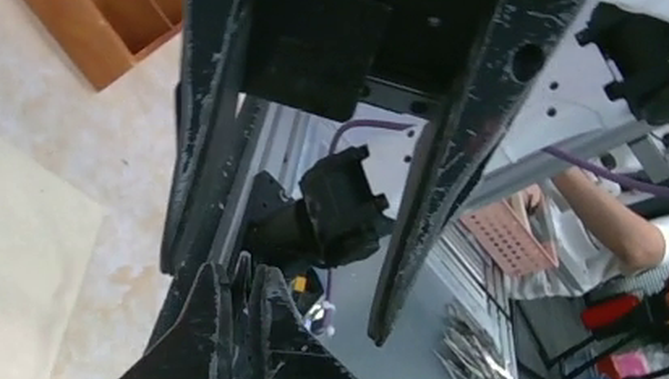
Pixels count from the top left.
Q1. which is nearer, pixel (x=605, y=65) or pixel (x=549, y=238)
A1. Looks like pixel (x=605, y=65).

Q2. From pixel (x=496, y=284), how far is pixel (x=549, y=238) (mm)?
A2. About 134 mm.

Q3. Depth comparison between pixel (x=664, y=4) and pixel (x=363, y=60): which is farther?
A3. Pixel (x=664, y=4) lies farther out.

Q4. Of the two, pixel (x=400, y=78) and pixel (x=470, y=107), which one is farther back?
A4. Pixel (x=400, y=78) is deeper.

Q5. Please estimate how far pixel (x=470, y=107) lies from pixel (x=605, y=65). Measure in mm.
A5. It's about 376 mm.

